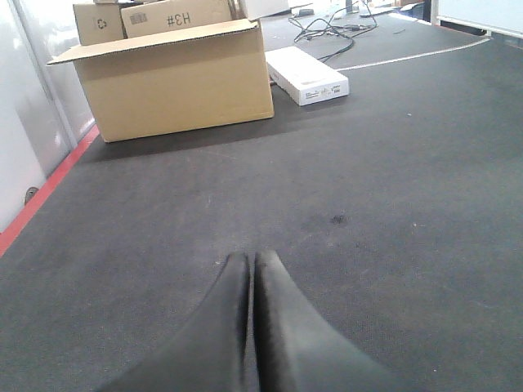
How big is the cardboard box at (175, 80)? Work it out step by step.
Actual size: about 43.9 cm
Edges: (85, 95), (265, 67)
Size in the image = sqrt((265 - 85)^2 + (95 - 67)^2) = 182 px
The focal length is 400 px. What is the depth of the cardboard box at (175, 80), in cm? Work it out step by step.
Distance from the camera = focal length * actual size / size in the image = 400 * 43.9 / 182 = 96.5 cm
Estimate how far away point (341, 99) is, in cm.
106.5
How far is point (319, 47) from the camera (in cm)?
167.5
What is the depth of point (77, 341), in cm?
47.3
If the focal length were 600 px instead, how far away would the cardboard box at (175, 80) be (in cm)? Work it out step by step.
Distance from the camera = focal length * actual size / size in the image = 600 * 43.9 / 182 = 144.7 cm
